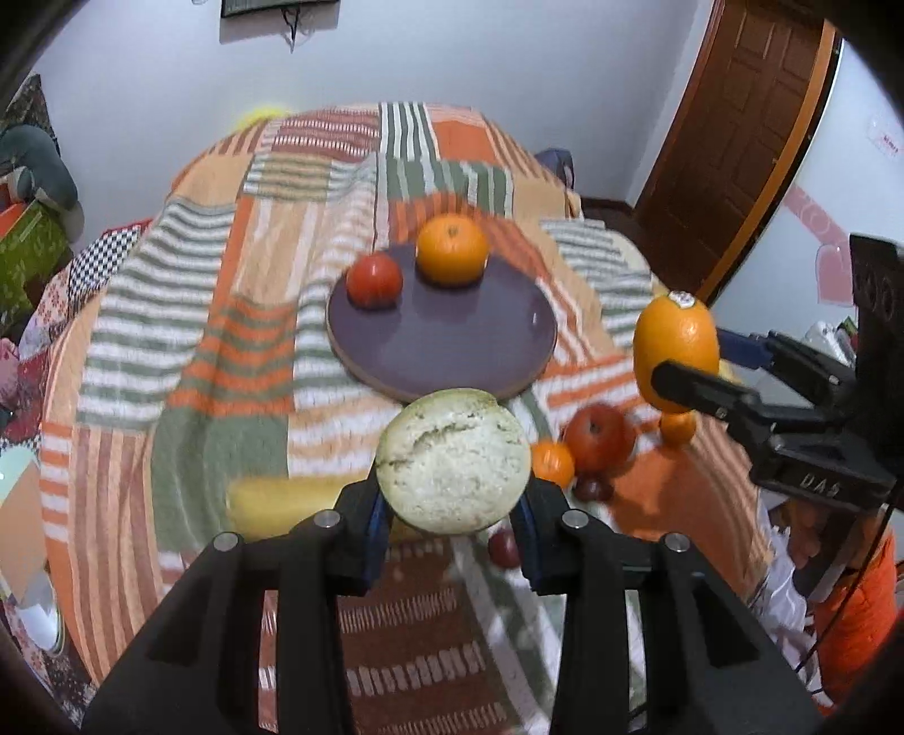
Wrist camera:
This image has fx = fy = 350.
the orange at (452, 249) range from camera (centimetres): 28.8
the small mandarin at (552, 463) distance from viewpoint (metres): 0.197
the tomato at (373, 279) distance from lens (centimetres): 26.7
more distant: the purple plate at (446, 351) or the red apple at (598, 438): purple plate
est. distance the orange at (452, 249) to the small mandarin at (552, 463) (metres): 0.193
